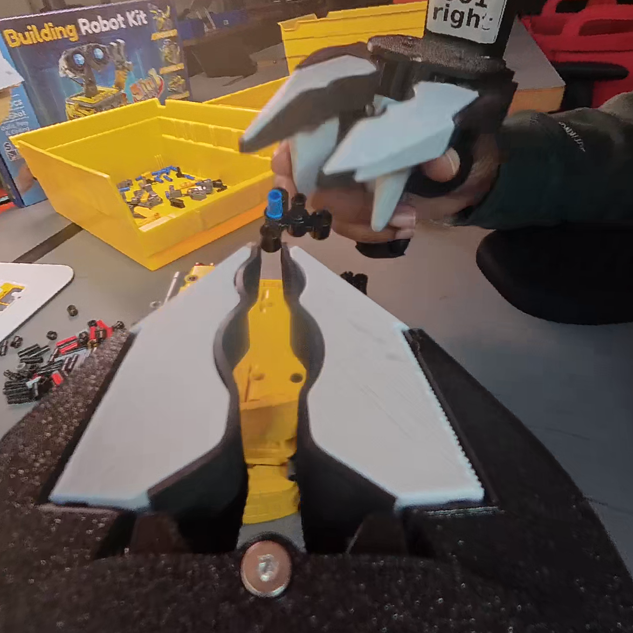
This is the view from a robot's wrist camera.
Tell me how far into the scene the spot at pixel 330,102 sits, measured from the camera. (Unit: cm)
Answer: Approximately 18.6 centimeters.
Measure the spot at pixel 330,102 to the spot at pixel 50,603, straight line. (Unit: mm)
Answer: Approximately 190 millimeters.
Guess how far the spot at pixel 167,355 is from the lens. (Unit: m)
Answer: Approximately 0.088 meters.
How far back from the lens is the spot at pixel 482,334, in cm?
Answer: Approximately 31.7 centimeters.
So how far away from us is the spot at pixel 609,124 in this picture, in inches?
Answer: Approximately 12.8 inches.
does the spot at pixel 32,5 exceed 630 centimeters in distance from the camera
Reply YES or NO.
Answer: NO.
